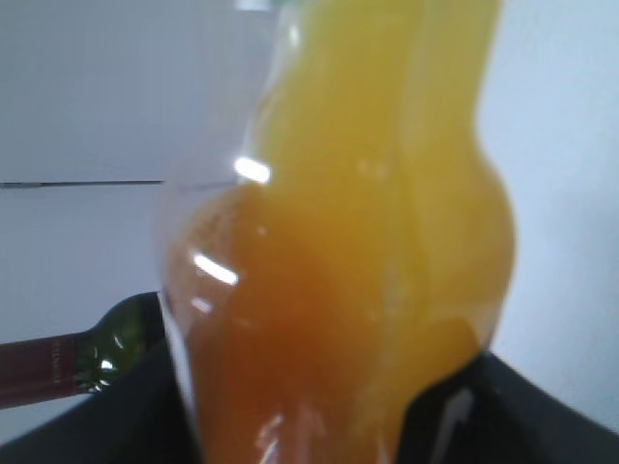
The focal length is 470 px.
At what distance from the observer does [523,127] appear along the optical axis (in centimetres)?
19.4

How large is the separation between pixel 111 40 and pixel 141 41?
2.0cm

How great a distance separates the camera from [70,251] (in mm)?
352

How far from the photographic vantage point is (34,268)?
34.3cm

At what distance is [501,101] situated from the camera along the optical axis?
0.20 meters

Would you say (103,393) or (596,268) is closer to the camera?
(103,393)

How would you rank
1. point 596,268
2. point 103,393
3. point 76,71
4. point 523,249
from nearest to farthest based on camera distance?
point 103,393
point 596,268
point 523,249
point 76,71

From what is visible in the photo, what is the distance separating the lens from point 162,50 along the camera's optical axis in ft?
1.13

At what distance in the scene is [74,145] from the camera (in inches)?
13.27

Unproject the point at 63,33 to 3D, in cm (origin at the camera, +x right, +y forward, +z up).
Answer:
(-16.5, 31.8, 12.3)

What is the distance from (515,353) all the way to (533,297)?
2.6cm

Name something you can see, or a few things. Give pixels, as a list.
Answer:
- bottle (358, 242)

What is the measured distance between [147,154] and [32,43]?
0.10 metres

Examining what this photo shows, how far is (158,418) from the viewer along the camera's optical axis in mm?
77

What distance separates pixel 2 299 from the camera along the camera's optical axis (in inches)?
13.35

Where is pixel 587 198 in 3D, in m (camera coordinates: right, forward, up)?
(0.097, 0.169, 0.007)

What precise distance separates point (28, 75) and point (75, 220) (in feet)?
0.34

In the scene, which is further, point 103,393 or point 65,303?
point 65,303
